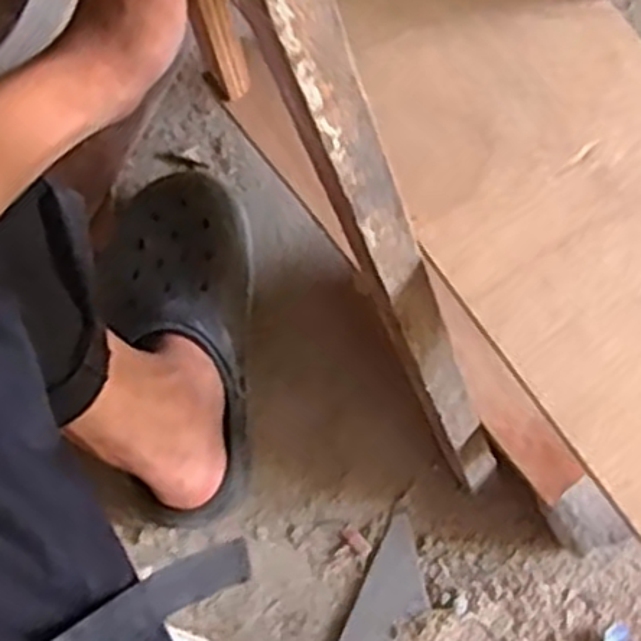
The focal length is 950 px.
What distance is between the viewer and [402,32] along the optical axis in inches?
18.26

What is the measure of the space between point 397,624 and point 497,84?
0.451 metres

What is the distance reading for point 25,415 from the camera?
50.7 centimetres

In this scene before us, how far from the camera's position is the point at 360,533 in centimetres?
75.7

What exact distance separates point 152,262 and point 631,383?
0.428 meters

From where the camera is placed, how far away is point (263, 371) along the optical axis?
31.11 inches

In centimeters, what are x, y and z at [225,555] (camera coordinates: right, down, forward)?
(-4.8, 12.3, 50.9)

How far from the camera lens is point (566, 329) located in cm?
43.5

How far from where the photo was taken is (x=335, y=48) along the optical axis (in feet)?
1.047

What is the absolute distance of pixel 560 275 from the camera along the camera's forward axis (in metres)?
0.438

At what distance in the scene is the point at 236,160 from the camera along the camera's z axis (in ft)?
2.703

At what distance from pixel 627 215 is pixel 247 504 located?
0.434 metres

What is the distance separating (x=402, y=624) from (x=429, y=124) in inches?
17.17

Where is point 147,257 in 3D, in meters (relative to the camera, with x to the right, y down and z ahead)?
(-0.131, -0.049, 0.752)

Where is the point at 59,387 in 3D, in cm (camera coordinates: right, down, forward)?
(-15.3, 3.9, 58.3)

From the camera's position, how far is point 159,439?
0.655 m

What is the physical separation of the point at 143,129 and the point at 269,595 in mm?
402
